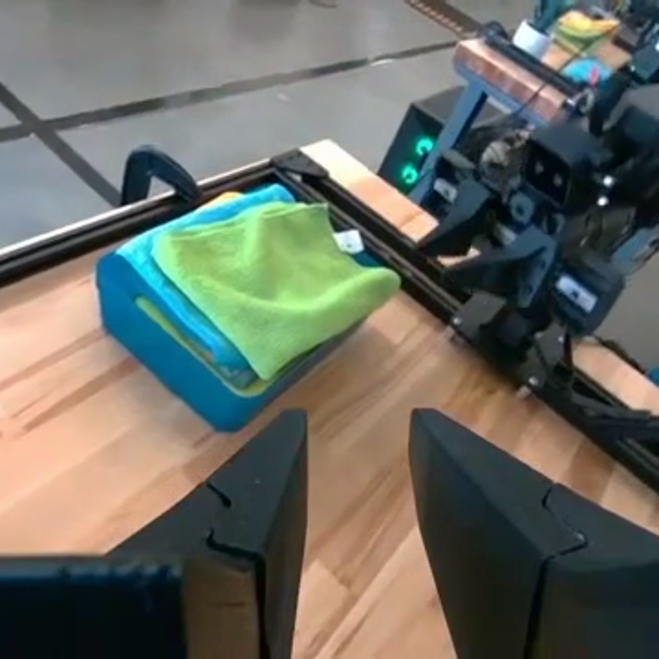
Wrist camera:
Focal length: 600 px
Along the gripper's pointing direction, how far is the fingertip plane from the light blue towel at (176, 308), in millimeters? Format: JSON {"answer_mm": 368}
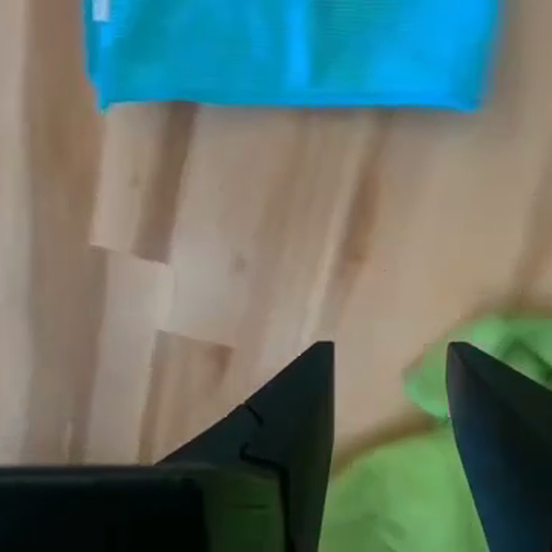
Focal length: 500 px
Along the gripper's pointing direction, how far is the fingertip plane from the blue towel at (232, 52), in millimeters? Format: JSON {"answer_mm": 165}
